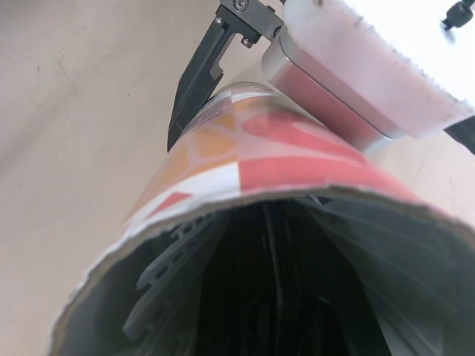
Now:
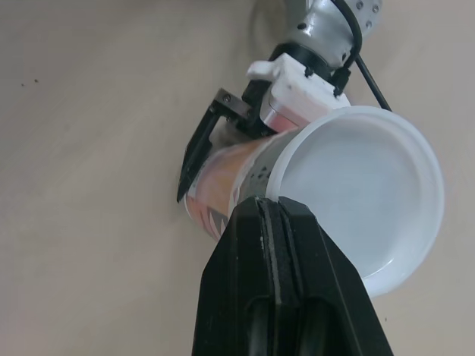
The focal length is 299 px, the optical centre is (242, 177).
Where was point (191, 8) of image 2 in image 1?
out of view
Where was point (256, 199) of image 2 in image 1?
on the gripper
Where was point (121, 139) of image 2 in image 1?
out of view
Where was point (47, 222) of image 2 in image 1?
out of view
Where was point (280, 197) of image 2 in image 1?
moved
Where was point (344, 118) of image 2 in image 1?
moved
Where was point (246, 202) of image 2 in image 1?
on the gripper
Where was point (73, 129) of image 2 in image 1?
out of view
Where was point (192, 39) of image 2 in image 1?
out of view
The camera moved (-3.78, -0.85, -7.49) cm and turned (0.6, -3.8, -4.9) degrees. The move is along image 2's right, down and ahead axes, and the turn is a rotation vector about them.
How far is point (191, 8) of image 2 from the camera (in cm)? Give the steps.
In image 1: out of view, so can't triangulate
Estimated depth ≈ 22.6 cm
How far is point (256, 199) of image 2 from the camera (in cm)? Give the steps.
In image 1: it moves with the camera, so can't triangulate
Estimated depth ≈ 8.7 cm
